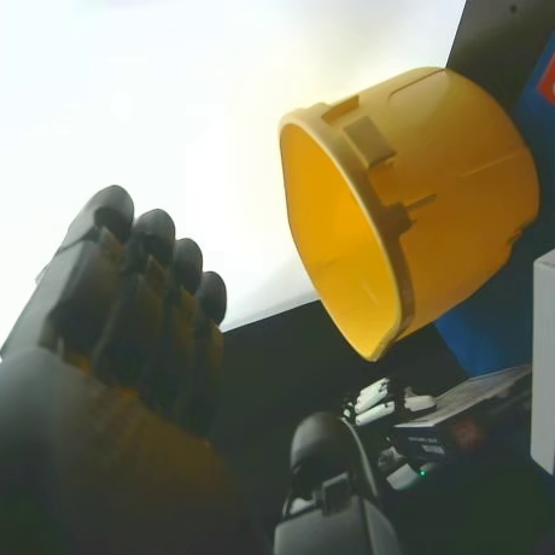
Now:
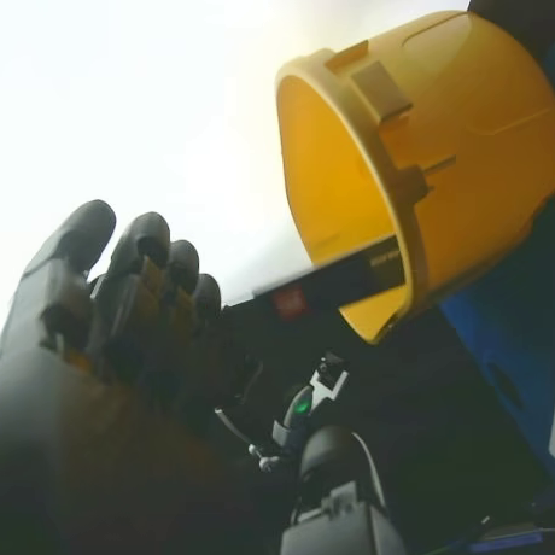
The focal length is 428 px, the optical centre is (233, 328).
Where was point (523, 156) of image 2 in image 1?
[495, 192]
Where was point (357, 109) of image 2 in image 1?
[348, 155]
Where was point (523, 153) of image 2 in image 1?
[495, 190]
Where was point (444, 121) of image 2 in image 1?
[424, 164]
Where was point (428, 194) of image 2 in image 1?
[411, 227]
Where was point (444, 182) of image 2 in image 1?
[426, 217]
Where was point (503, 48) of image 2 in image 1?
[475, 102]
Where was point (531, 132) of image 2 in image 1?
[502, 172]
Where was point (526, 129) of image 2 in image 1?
[497, 170]
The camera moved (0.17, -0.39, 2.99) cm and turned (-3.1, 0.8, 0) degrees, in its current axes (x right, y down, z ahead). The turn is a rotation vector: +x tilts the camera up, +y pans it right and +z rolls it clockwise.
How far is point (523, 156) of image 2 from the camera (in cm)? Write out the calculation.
In image 1: (495, 192)
Lens distortion: too large to triangulate
Depth by eye: about 21.6 cm
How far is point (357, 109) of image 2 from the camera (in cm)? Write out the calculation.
In image 1: (348, 155)
Lens distortion: too large to triangulate
Depth by eye: about 19.0 cm
